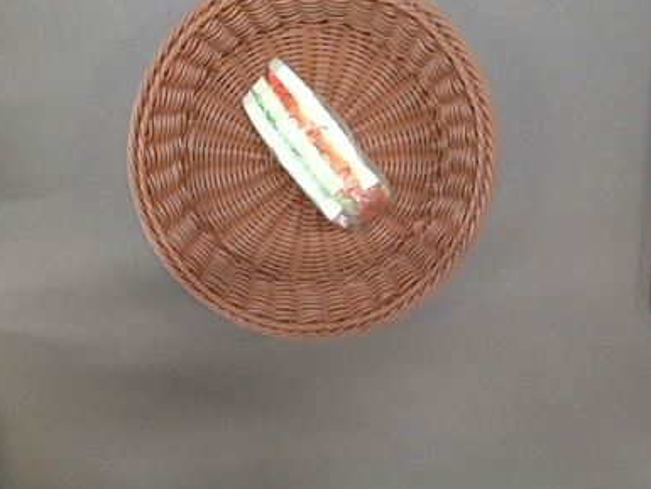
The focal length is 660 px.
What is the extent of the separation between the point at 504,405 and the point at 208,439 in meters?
0.294

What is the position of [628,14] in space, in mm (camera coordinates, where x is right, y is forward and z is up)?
(250, 574, 189)

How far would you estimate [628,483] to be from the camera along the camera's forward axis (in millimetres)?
665

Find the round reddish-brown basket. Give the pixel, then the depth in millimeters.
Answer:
[205, 229], 577 millimeters

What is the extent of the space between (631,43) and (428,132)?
0.186 metres

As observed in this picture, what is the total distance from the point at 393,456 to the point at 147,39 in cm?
44.9

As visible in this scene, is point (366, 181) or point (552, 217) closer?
point (366, 181)

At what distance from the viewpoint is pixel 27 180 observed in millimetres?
576

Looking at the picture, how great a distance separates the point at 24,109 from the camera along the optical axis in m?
0.564

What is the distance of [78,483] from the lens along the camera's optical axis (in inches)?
25.09

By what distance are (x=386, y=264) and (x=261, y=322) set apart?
12.2cm

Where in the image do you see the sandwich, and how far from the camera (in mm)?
[315, 144], 485 mm

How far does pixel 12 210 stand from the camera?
0.581m

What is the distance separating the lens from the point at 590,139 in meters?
0.594

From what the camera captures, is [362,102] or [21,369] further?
[21,369]

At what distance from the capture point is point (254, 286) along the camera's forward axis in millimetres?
579

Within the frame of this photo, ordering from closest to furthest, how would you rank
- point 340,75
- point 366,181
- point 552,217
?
1. point 366,181
2. point 340,75
3. point 552,217

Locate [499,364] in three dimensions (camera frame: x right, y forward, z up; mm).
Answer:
(167, 632, -117)

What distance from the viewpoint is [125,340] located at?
610mm
